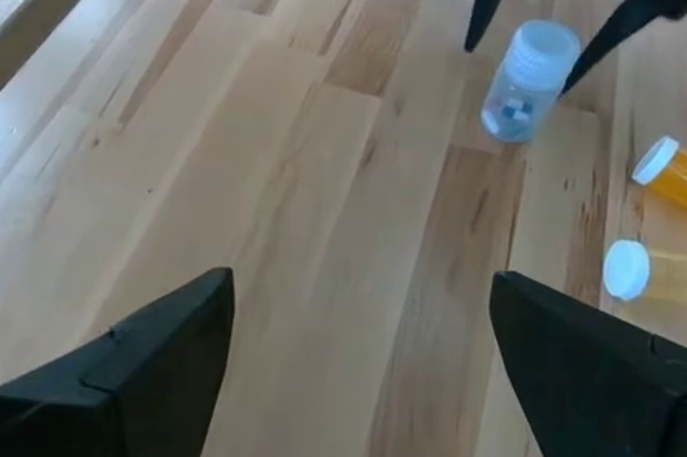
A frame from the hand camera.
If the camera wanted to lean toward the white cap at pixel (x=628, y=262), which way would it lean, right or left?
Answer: Right
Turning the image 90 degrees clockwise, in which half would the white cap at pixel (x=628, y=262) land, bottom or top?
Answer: Bottom
